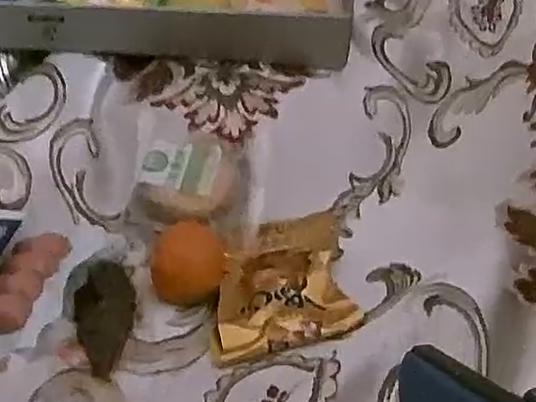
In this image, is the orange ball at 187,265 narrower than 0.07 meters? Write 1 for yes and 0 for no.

1

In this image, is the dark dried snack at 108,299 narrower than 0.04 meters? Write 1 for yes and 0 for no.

1

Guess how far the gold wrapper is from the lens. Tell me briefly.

Roughly 0.295 meters from the viewpoint.

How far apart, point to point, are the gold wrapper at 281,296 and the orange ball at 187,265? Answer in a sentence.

That's roughly 0.044 meters.

